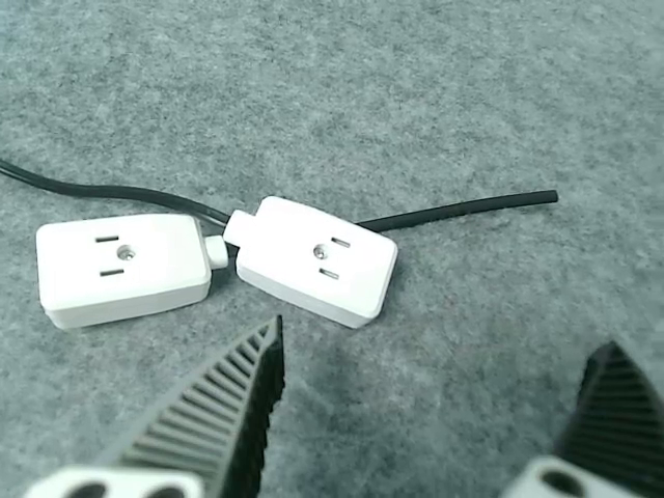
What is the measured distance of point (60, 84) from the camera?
177 millimetres

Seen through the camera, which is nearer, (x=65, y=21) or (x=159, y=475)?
(x=159, y=475)

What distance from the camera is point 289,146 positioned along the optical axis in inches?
6.83

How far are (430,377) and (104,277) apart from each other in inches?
3.96

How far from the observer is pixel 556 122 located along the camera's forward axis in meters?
0.187

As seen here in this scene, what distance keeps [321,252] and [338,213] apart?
0.027 m

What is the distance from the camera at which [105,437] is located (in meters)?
0.134

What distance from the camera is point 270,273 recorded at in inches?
5.40

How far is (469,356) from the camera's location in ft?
0.491

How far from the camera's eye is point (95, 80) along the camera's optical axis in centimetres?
17.9

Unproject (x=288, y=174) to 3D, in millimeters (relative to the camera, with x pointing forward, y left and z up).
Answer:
(169, 15, 28)

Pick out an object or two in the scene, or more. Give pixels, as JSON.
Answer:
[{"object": "black cord", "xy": [457, 209]}]

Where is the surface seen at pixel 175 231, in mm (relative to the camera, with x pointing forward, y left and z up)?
(138, 46, 6)

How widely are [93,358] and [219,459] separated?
0.081 m

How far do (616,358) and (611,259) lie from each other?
0.076m

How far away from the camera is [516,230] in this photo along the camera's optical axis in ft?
0.548

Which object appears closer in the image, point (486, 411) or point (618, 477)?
point (618, 477)

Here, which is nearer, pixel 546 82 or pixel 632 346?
pixel 632 346
